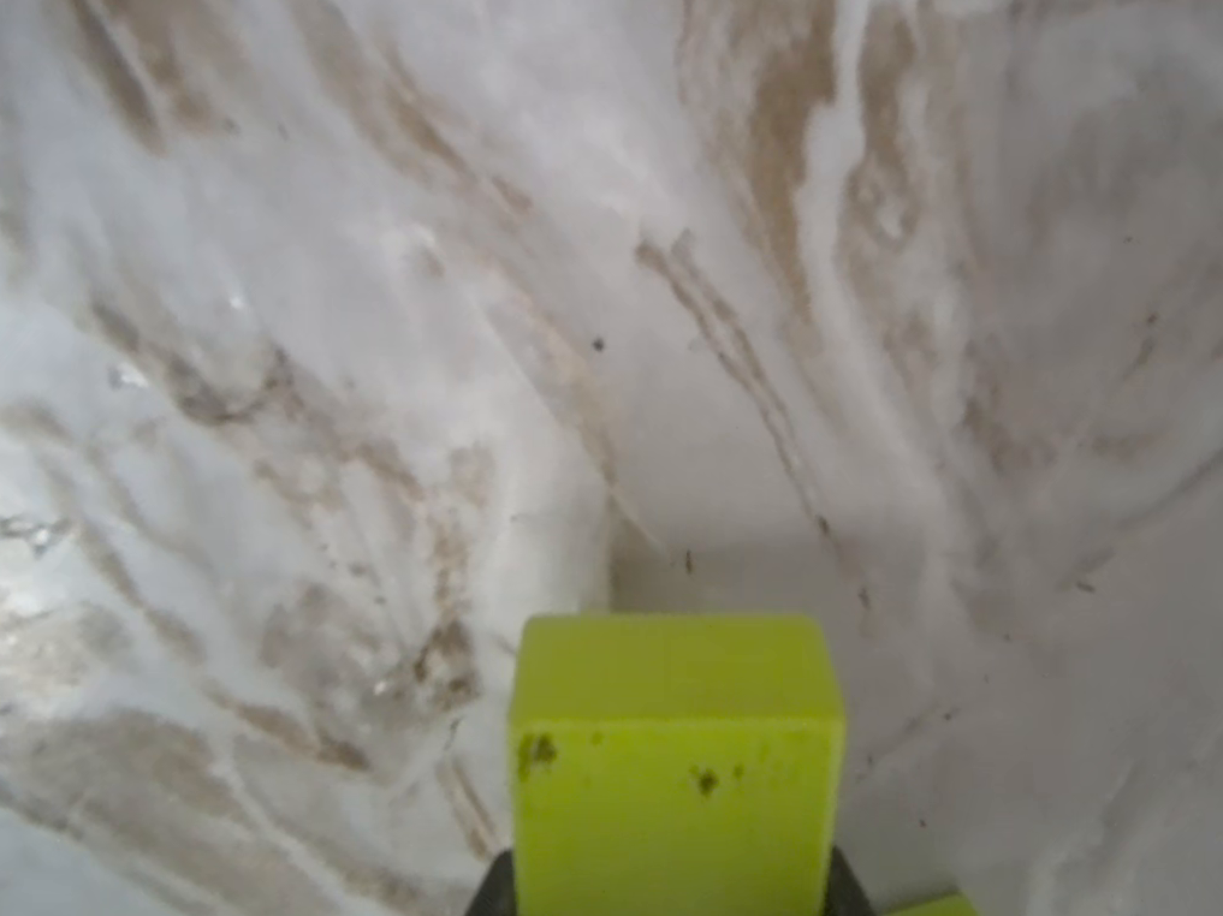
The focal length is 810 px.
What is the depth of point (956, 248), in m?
0.094
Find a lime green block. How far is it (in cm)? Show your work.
Position in the image: (675, 720)
Opposite edges: (517, 887), (824, 887)
Size in pixels = 824 - 517 = 307 px
Real size: about 2.9 cm
Distance = focal length * real size / size in pixels = 810 * 2.9 / 307 = 7.7 cm
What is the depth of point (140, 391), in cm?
8.1
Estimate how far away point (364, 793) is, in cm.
10.0
